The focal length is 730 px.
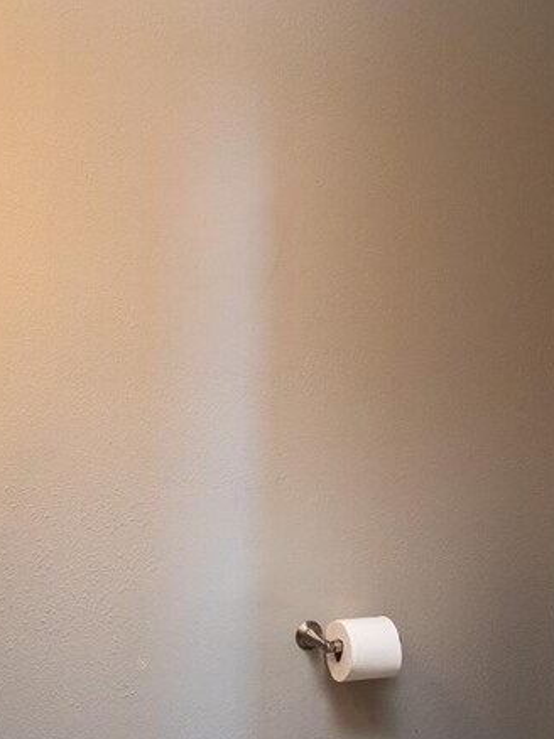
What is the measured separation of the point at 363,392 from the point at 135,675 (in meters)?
0.73

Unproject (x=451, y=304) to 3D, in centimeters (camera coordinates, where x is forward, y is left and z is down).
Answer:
(169, -37, -13)

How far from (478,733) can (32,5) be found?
5.70ft

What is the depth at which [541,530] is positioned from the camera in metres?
1.75

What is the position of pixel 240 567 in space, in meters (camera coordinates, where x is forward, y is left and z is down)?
(1.42, 0.07, 0.40)

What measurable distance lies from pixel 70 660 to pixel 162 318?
660mm

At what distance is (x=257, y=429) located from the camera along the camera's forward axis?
1454 millimetres

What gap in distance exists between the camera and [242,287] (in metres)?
1.46

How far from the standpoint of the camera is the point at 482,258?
1730 mm

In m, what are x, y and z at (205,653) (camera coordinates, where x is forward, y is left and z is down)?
(1.37, 0.14, 0.56)

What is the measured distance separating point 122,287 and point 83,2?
1.67ft

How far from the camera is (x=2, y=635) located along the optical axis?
1219mm

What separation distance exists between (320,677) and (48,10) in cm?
137

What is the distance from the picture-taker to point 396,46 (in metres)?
1.66

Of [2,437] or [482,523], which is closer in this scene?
[2,437]

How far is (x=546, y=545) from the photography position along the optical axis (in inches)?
69.0

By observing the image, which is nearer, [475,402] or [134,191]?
[134,191]

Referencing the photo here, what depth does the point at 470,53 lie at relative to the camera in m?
1.75

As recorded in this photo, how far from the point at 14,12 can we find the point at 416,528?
126 centimetres

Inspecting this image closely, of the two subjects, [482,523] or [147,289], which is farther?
[482,523]

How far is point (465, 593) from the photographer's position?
5.40 feet
